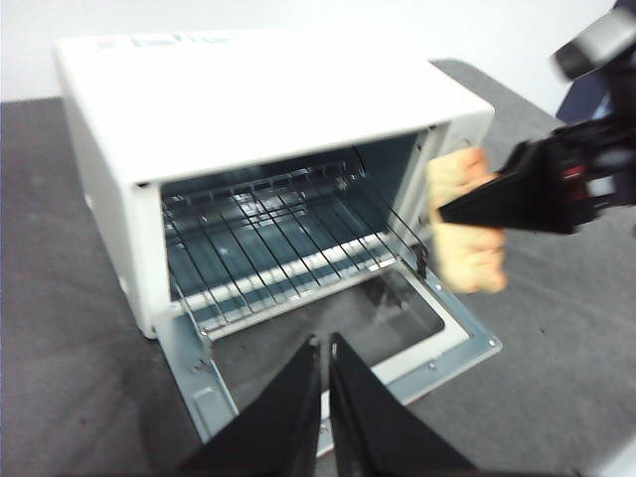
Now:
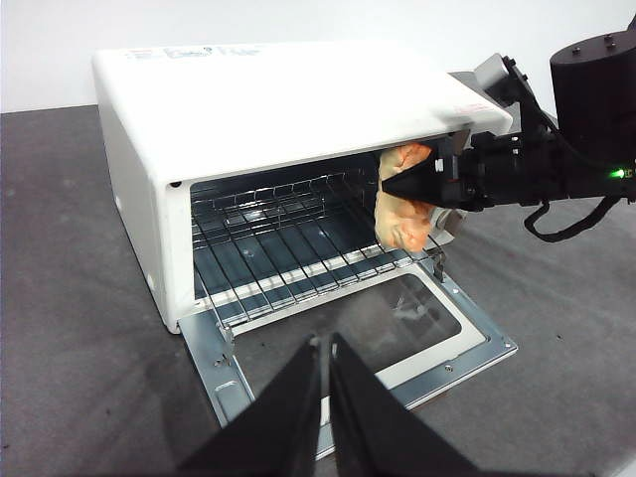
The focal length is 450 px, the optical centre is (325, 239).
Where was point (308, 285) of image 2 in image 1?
[289, 286]
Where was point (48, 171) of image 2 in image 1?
[16, 168]
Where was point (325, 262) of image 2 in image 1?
[306, 261]
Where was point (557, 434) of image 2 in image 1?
[542, 431]
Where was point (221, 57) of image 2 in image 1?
[191, 45]
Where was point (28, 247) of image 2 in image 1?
out of view
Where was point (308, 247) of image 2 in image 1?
[288, 246]
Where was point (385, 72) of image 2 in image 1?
[366, 63]
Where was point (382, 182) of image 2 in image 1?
moved
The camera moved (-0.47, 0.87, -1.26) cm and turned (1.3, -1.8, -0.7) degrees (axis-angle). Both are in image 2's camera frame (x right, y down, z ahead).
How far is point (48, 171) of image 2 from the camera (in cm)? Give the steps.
Match in image 1: (16, 168)
Lens distortion: small
Corrected for the turn = (16, 168) rotated by (-1.3, 1.8, 0.7) degrees = (38, 176)
Parallax in x = 38 - 48 = -10 px
Pixels from centre = 38 - 325 = -287 px
Depth = (focal length · move right - pixels from centre · move ahead) / parallax = (450 · (-0.47) - (-287) · (-1.26)) / (-10) = (-211.5 - 361.62) / (-10) = -573.12 / (-10) = 57.3 cm
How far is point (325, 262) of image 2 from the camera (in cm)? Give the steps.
Match in image 1: (306, 261)
Lens distortion: small
Corrected for the turn = (306, 261) rotated by (-1.3, 1.8, 0.7) degrees = (320, 271)
Parallax in y = 271 - 262 = 9 px, too small to triangulate
Depth by eye ≈ 49.1 cm
